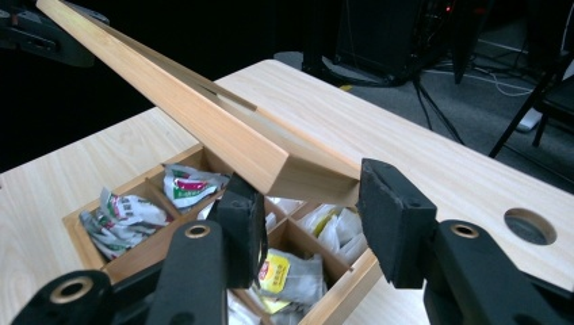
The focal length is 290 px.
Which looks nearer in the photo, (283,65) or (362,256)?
(362,256)

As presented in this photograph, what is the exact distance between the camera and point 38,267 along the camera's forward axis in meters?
0.316

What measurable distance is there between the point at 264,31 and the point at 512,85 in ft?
4.756

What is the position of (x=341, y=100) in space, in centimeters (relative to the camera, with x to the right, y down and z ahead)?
(10.1, -11.2, 52.9)

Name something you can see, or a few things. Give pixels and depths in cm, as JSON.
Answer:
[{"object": "lid", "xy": [203, 115], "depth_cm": 9.0}]

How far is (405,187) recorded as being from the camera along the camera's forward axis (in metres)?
0.080

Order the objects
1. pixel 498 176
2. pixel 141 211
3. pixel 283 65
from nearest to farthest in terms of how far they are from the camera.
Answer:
1. pixel 141 211
2. pixel 498 176
3. pixel 283 65

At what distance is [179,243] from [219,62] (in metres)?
1.372

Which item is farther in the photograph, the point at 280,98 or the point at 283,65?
the point at 283,65

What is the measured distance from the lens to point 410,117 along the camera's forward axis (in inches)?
59.73

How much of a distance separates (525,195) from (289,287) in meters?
0.326

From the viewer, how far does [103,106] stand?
3.071 ft

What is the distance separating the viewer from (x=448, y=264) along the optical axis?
0.061 meters

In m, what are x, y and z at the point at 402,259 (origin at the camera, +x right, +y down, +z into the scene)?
(0.030, 0.024, 0.074)

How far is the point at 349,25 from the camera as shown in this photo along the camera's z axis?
1.655 m

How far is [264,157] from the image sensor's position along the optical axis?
77 mm

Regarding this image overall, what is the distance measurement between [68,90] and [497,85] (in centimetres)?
206.0

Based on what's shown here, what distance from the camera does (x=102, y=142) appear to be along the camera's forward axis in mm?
466
